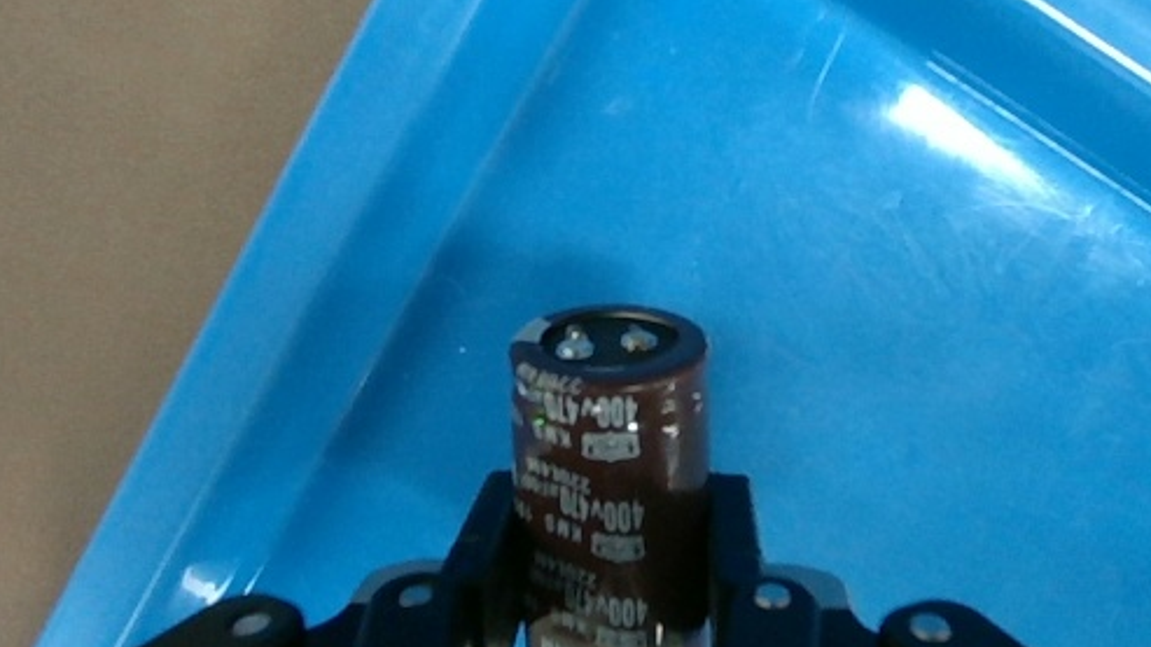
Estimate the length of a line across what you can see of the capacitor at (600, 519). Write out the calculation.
Physical size ≈ 2.8 cm
Edges: (522, 521), (706, 518)
Size in pixels = √((706 - 522)² + (521 - 518)²) = 184 px
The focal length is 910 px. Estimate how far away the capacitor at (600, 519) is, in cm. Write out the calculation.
Depth = focal length · physical size / size in pixels = 910 · 2.8 / 184 = 13.8 cm
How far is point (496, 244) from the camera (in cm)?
16.6
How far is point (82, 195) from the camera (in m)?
0.17
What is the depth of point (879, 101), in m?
0.16
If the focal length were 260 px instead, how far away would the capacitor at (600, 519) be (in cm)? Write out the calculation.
Depth = focal length · physical size / size in pixels = 260 · 2.8 / 184 = 4.0 cm
